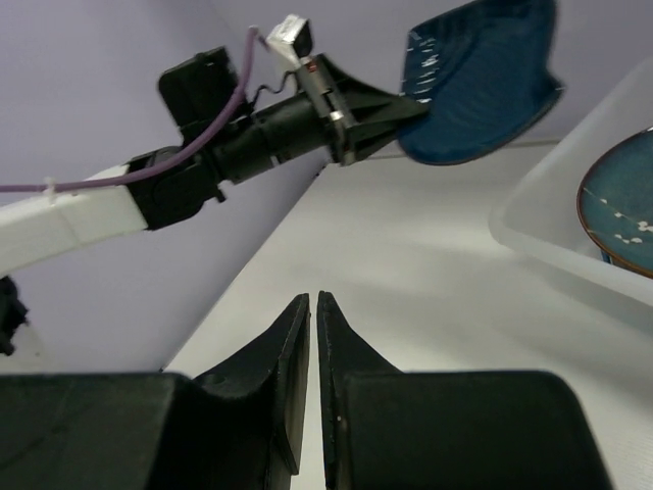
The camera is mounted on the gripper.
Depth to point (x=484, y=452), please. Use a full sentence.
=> Measured from the camera, point (x=484, y=452) is 1.2 in away.
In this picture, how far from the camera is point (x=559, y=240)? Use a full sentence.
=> The estimated depth of point (x=559, y=240) from the camera is 18.7 in.
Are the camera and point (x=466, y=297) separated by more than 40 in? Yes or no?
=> no
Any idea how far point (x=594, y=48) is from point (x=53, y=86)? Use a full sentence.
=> Measured in 3D, the distance from point (x=594, y=48) to point (x=53, y=86) is 33.2 in.
